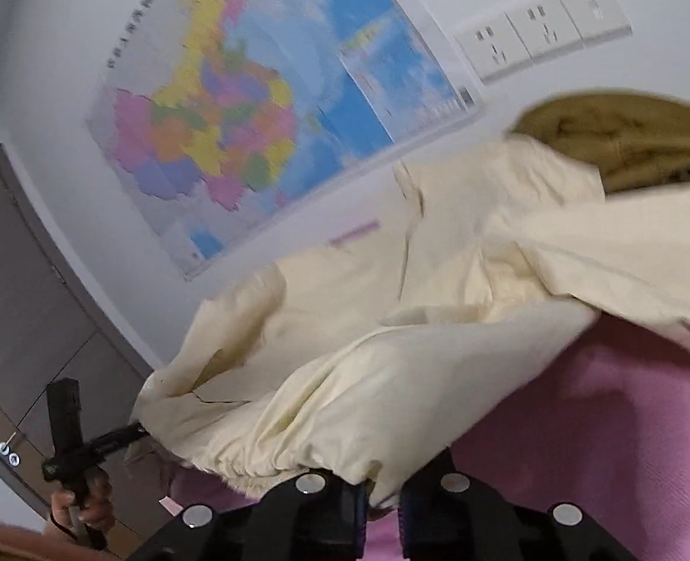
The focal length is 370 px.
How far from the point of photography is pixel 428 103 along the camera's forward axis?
53.1 cm

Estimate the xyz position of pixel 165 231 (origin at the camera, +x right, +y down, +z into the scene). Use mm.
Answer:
(-515, -150, 960)

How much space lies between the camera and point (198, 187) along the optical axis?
2.671 ft

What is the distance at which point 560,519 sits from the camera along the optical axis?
5.6 centimetres

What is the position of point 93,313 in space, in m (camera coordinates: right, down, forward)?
(-1.164, 0.116, 1.403)

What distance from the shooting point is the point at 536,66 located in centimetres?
42.0

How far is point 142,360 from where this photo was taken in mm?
1529

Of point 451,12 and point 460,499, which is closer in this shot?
point 460,499

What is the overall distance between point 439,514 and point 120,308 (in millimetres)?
1683

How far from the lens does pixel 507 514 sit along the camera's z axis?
0.06 metres

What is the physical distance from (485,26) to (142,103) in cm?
73.7

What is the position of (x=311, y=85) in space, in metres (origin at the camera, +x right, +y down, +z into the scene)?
(-0.064, -0.341, 0.576)

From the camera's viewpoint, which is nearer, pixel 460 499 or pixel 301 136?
pixel 460 499

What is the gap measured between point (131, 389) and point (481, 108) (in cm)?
170.8

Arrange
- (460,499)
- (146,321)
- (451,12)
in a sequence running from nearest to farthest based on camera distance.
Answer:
(460,499) → (451,12) → (146,321)

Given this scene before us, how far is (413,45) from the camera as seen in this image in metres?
0.48

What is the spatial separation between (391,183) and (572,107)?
34.9 centimetres

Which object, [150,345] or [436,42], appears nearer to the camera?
[436,42]

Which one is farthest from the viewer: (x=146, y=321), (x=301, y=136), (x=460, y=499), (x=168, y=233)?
(x=146, y=321)

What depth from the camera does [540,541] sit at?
5.5 centimetres

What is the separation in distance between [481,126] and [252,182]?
47.2 centimetres

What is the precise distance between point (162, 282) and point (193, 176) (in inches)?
19.03

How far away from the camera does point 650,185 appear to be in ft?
0.84
